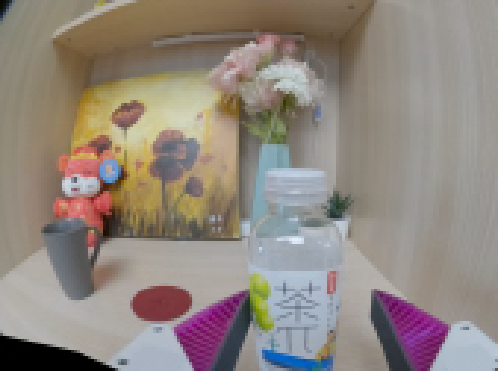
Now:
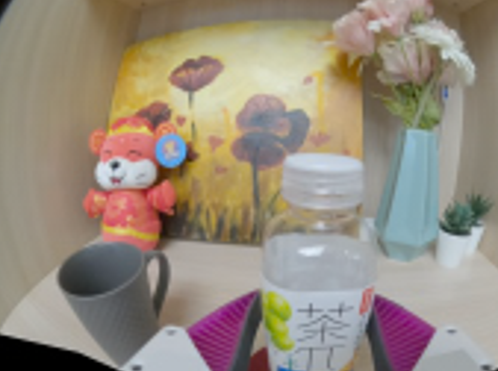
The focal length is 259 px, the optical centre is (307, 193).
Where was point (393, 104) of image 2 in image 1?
[253, 128]
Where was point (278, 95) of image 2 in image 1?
[179, 129]
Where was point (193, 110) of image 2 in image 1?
[126, 141]
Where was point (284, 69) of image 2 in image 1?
[184, 109]
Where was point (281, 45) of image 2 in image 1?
[184, 91]
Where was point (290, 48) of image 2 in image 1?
[189, 93]
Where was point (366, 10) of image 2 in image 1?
[228, 62]
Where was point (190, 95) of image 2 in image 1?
[124, 130]
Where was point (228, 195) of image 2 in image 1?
[147, 202]
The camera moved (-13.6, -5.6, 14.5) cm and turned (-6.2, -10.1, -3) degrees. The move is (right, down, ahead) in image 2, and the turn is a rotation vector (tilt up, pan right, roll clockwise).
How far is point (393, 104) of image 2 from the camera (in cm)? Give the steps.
Match in image 1: (253, 128)
Lens distortion: too large to triangulate
Depth by eye ≈ 34.4 cm
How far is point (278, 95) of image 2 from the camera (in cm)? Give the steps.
Match in image 1: (179, 129)
Lens distortion: too large to triangulate
Depth by eye ≈ 39.4 cm
